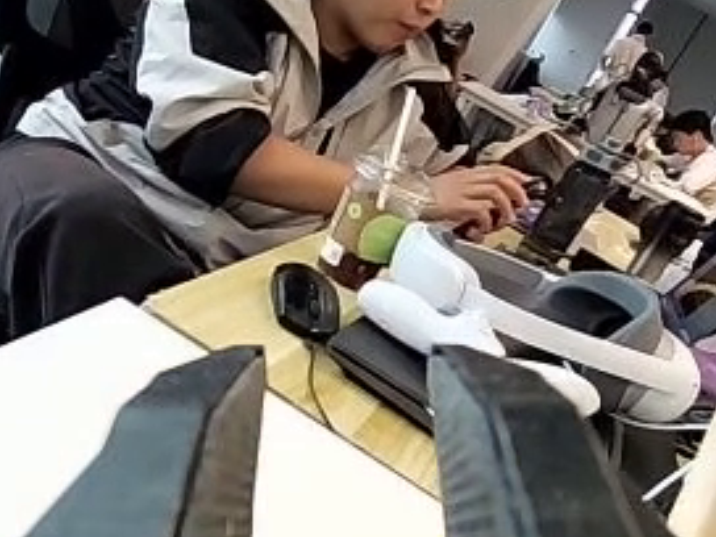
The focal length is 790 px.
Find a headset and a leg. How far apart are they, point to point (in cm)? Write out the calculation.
Headset: at (643, 377), depth ≈ 70.7 cm
Leg: at (56, 238), depth ≈ 79.1 cm
Gap in the image plane ≈ 56.7 cm
Depth gap = 79.1 - 70.7 = 8.4 cm
Straight-line distance = √(gap in the image plane² + depth gap²) = √(56.7² + 8.4²) = 57.3 cm
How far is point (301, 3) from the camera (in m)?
1.015
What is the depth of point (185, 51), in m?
0.981
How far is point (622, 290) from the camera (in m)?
0.811
